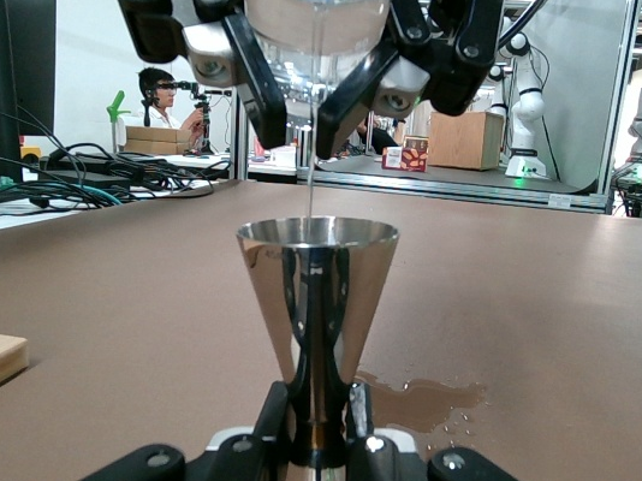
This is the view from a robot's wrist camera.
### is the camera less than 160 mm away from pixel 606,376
no

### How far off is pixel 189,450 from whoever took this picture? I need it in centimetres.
about 21.8 cm

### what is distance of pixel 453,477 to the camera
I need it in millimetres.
about 102 mm

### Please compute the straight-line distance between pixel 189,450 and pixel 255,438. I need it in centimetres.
about 11.5 cm

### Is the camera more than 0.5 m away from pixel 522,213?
yes

